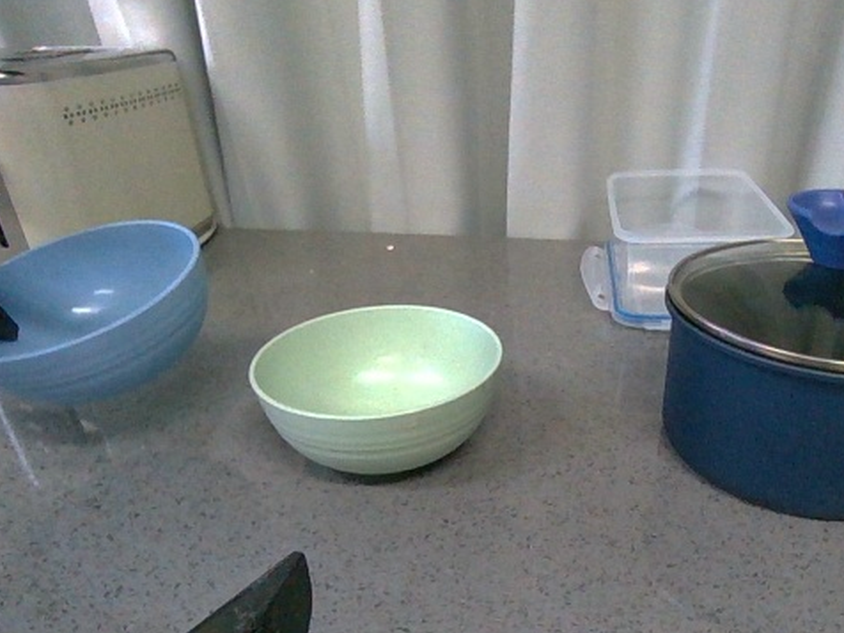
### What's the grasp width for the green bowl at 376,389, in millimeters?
120 mm

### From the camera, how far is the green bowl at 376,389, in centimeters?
42.5 cm

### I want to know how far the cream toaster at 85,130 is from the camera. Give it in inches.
21.2 in

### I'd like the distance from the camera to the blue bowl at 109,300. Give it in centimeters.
44.0 cm

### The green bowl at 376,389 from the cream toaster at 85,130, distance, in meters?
0.342 m

